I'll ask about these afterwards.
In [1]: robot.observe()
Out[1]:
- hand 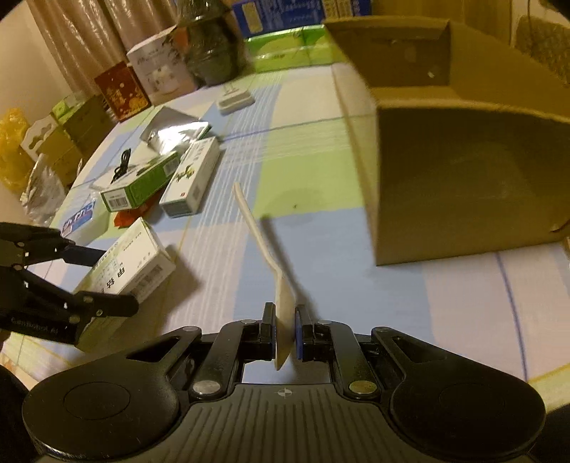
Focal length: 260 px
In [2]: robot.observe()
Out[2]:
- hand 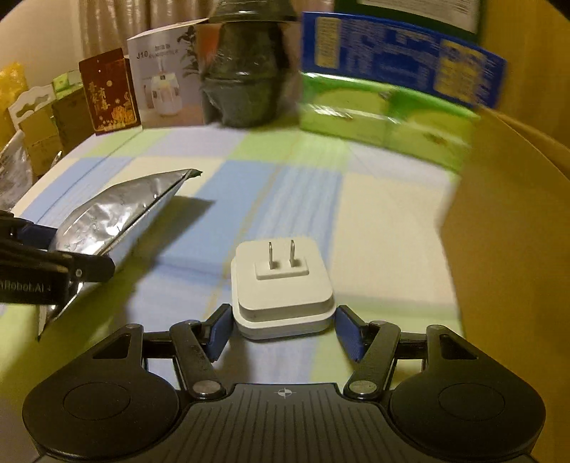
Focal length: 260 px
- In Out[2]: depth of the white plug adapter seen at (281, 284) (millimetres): 136
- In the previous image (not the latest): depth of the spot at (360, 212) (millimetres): 237
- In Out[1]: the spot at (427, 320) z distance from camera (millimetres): 167
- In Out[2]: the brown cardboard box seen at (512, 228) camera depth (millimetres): 108
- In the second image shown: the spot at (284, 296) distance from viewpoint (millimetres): 130
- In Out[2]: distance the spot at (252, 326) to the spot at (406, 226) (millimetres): 174
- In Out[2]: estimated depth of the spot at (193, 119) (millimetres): 383
